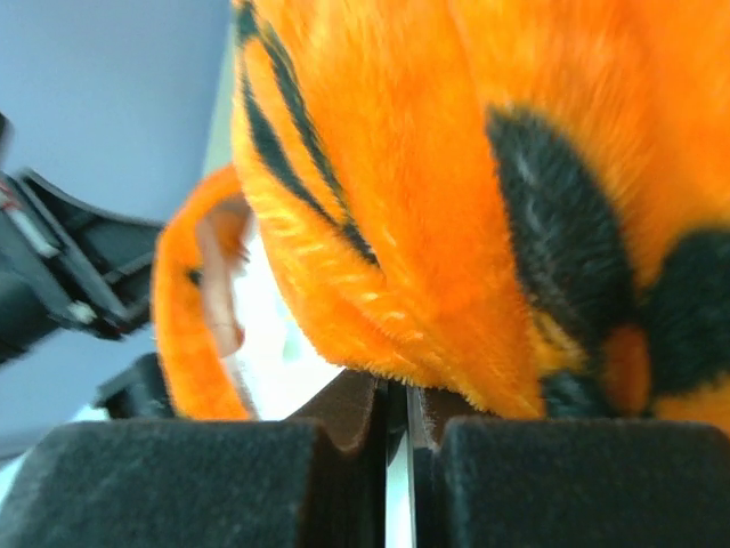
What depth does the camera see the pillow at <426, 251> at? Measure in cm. 8.1 centimetres.
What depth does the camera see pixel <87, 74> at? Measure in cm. 57.7 centimetres.
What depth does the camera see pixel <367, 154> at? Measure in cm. 8.3 centimetres.
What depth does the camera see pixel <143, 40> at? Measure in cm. 59.4 centimetres.
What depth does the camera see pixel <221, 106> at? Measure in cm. 64.2 centimetres.
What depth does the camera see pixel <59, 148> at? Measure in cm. 59.2 centimetres.
